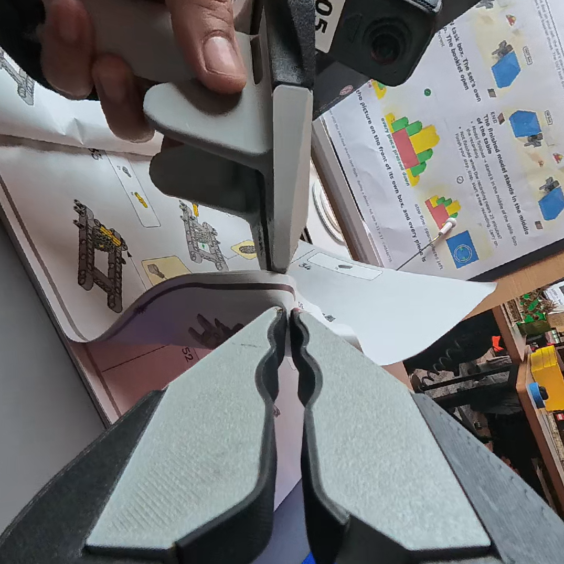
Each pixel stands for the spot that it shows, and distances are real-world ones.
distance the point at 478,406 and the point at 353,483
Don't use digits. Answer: two thousand two hundred fifty-four millimetres
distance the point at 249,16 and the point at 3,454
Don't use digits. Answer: two hundred seven millimetres
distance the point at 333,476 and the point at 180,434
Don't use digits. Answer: thirty-one millimetres
